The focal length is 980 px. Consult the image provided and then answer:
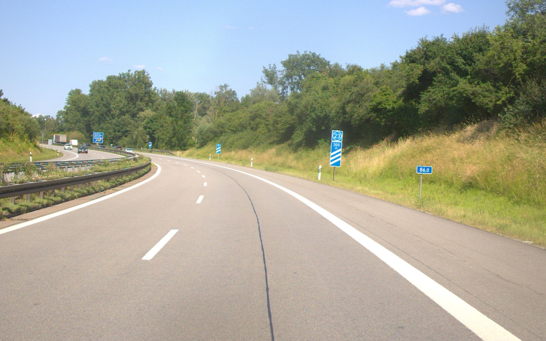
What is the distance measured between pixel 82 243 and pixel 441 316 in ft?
31.0

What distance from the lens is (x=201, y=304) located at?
33.6 ft

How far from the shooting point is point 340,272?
13.0 metres

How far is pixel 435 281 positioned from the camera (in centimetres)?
1200

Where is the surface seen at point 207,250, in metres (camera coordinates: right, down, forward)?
(-1.07, 1.30, 16.00)

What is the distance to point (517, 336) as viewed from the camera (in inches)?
329

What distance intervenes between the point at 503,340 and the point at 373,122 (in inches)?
2723

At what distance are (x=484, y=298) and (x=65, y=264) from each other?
6.30 meters

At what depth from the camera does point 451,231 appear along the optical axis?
19.7m

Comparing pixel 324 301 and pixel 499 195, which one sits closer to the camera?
pixel 324 301

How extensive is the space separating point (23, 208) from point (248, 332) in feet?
59.6

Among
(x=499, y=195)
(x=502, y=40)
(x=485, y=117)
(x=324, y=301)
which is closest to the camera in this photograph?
(x=324, y=301)

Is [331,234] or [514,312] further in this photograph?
[331,234]

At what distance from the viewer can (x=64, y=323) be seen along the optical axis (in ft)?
29.8

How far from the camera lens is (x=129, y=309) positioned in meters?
9.89

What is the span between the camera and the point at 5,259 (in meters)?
14.7

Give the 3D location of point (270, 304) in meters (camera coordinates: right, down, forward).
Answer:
(-0.03, 1.39, 10.24)

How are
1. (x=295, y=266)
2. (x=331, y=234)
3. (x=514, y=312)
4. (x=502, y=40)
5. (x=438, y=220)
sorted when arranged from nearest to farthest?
1. (x=514, y=312)
2. (x=295, y=266)
3. (x=331, y=234)
4. (x=438, y=220)
5. (x=502, y=40)

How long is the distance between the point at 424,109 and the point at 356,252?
55949 mm

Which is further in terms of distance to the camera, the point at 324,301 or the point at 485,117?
the point at 485,117

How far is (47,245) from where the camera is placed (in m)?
17.0

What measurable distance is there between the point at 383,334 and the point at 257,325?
1.19 metres

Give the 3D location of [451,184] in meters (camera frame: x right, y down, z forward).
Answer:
(7.83, 0.63, 43.07)
